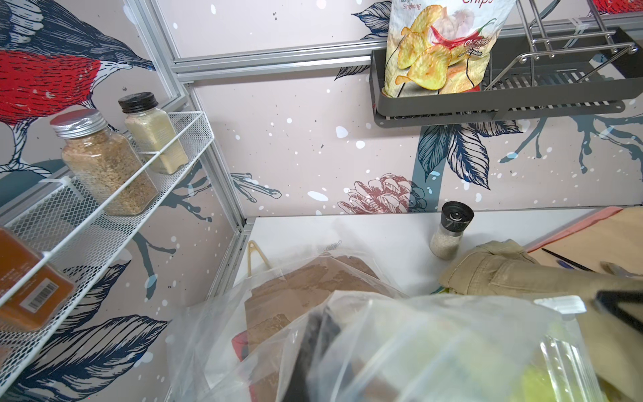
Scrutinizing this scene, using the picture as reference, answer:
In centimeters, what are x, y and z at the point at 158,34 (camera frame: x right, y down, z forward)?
(-30.8, -28.9, 42.9)

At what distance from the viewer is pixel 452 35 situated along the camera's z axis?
1.011ft

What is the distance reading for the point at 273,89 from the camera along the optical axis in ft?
1.72

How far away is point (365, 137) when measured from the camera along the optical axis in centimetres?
59.1

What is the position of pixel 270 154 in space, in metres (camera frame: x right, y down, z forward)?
(-0.139, -0.108, 0.628)

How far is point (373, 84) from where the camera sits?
397 millimetres

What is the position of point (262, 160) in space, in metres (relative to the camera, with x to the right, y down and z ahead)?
(-0.165, -0.095, 0.640)

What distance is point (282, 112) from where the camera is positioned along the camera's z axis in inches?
21.86

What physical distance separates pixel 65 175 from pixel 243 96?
34.7 cm

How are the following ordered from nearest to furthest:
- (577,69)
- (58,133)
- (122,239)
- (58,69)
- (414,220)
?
(58,133)
(122,239)
(58,69)
(577,69)
(414,220)

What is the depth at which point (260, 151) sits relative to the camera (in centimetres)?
62.3

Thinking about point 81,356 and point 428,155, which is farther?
point 428,155

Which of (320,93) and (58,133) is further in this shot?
(320,93)

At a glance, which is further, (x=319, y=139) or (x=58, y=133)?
(x=319, y=139)

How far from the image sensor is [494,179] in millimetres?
645

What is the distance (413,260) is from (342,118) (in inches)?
14.81

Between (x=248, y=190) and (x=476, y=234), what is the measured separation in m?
0.66

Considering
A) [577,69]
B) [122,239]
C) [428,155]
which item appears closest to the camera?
[122,239]

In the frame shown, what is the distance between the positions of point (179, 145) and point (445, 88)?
1.425 ft

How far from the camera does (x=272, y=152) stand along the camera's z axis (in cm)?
62.4

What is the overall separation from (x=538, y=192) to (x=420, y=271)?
0.45 meters

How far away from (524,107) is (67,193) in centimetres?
64.0

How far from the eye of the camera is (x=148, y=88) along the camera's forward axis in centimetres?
43.4
